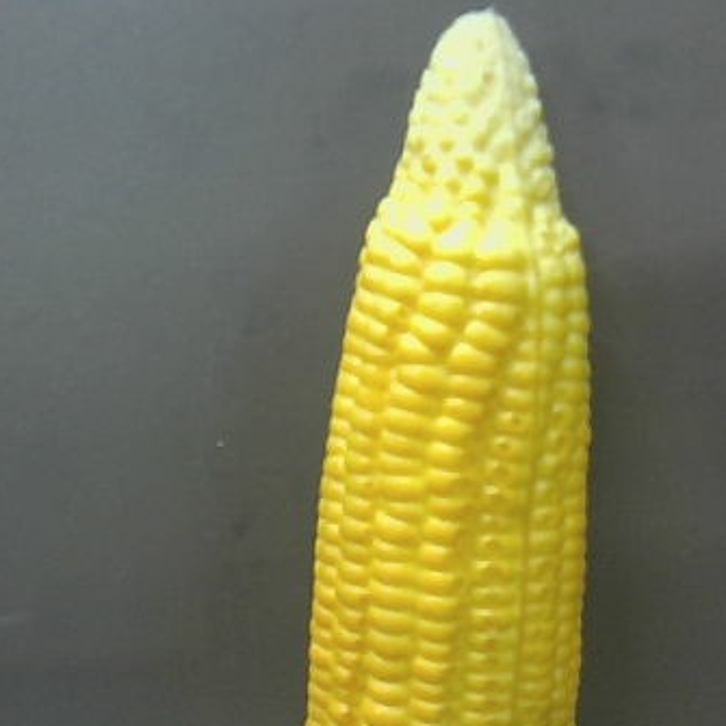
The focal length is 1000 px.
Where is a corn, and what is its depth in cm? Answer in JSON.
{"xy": [454, 562], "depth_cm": 16.0}
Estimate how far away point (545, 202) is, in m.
0.161
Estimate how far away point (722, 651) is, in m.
0.202
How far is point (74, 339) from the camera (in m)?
0.206
